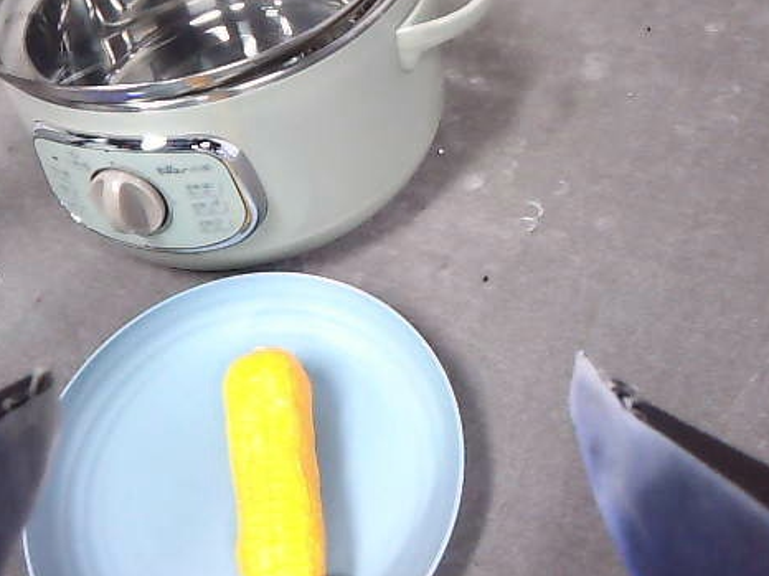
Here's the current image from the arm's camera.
| the corn at column 273, row 472 left or right of hand | left |
| Own-frame vertical TCP shift toward the corn at column 273, row 472 | down |
| the corn at column 273, row 472 along-axis offset from the gripper tips (inches) | 5.6 |
